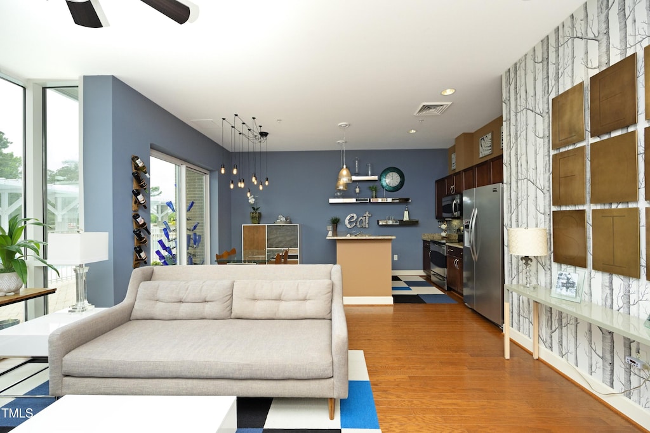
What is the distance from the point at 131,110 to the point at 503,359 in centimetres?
485

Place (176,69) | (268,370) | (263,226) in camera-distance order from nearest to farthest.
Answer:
(268,370), (176,69), (263,226)

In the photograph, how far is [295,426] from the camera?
1.98m

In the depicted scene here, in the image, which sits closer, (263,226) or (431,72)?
(431,72)

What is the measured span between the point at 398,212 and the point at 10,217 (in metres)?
6.50

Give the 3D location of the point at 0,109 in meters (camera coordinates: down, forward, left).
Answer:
(-1.11, 3.24, 3.37)

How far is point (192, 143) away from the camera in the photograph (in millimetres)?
5387

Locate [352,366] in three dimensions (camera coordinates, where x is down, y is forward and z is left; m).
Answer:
(1.35, 2.81, -0.25)

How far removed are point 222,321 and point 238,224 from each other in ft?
16.2

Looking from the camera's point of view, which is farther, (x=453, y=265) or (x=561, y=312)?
(x=453, y=265)

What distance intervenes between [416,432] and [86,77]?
14.9ft

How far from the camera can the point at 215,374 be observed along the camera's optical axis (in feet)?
6.55

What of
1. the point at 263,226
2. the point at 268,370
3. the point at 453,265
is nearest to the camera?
the point at 268,370

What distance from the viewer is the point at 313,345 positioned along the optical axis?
212 cm

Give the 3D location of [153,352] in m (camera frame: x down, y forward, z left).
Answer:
(0.91, 2.07, 1.13)

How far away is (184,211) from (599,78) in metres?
5.55

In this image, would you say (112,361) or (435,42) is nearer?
(112,361)

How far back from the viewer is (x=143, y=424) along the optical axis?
1447mm

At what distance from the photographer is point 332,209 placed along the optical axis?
7.39m

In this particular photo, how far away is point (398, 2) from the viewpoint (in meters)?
2.29

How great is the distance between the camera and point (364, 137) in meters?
6.18

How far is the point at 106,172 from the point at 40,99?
1282 millimetres

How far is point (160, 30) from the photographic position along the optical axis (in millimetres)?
2623
